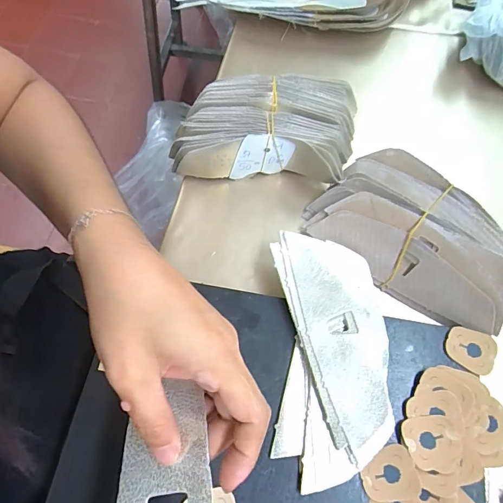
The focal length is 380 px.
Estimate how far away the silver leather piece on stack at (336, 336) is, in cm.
30.1
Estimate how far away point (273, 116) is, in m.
0.365
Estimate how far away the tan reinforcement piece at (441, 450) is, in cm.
27.5
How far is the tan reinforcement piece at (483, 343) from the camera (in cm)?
30.9
